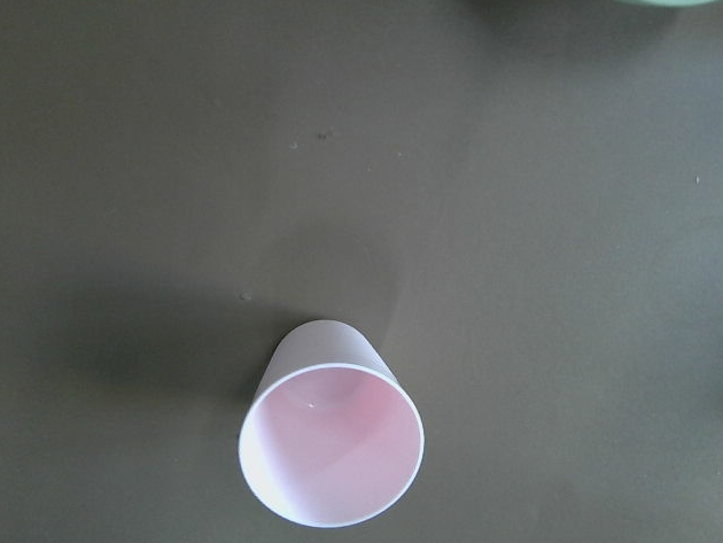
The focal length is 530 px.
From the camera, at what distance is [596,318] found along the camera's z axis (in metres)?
0.311

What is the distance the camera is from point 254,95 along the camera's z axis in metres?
0.260

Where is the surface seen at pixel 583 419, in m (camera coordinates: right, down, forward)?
(0.138, 0.092, 0.328)

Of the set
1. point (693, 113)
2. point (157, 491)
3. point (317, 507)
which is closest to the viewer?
point (317, 507)

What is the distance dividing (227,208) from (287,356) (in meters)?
0.084

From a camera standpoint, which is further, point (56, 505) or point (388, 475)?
point (56, 505)

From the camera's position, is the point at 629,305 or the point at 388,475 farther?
the point at 629,305

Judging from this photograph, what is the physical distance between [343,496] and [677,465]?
238 mm

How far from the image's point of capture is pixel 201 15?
249mm

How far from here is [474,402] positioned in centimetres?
31.7

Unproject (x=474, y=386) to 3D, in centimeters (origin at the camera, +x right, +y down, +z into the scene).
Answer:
(6.7, 6.8, 31.4)

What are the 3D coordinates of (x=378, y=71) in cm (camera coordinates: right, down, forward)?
(0.8, -9.9, 26.3)

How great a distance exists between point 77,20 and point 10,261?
0.122 m

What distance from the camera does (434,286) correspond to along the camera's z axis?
0.969 ft

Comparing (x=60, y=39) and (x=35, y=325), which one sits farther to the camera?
(x=35, y=325)

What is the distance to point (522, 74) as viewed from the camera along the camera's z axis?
0.271 metres

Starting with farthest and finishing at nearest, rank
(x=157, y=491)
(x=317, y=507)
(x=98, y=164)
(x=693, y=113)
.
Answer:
(x=157, y=491), (x=693, y=113), (x=98, y=164), (x=317, y=507)

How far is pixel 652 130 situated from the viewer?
28.5cm

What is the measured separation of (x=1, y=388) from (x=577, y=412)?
32.9cm

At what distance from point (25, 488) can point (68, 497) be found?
2.3 cm

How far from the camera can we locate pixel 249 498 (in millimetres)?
318

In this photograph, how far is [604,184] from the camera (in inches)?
11.43

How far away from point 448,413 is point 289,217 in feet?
0.490
